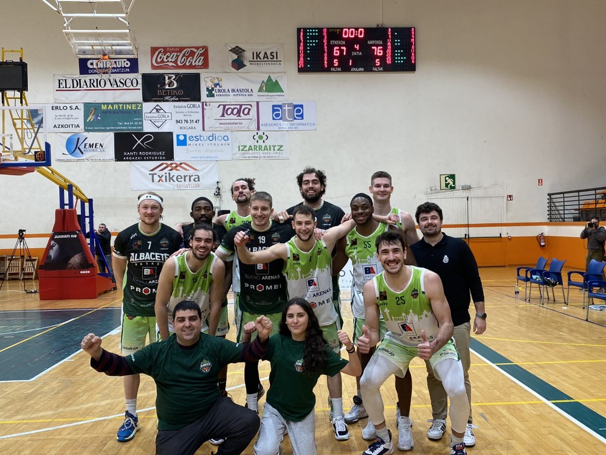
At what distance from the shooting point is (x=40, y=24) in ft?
58.1

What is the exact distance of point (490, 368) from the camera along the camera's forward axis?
6.28 m

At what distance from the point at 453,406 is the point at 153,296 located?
8.69ft

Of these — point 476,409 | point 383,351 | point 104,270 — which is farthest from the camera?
point 104,270

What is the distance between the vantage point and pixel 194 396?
357 cm

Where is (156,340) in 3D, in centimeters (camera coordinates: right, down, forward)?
(-128, 99, 458)

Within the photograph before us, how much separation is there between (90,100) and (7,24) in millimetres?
3723

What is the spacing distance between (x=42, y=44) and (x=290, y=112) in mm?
8455

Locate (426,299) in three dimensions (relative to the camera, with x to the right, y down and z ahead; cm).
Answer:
(91, 53, 378)

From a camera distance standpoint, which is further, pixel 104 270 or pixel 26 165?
pixel 104 270

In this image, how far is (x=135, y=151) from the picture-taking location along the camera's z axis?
17.5m

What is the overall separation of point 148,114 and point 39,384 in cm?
1285

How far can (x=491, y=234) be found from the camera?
17.9m

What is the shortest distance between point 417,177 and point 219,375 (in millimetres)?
14474

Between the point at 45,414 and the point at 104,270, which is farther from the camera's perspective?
the point at 104,270

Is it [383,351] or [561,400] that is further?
[561,400]

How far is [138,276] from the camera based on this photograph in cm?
462

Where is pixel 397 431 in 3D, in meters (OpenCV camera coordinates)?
(0.79, 1.70, 4.31)

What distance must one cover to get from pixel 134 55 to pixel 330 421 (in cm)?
1337

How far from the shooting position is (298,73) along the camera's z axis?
1765 centimetres

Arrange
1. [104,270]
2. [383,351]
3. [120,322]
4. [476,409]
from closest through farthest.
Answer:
[383,351], [476,409], [120,322], [104,270]

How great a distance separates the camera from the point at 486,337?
7.95m

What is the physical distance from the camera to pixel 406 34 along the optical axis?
1758cm
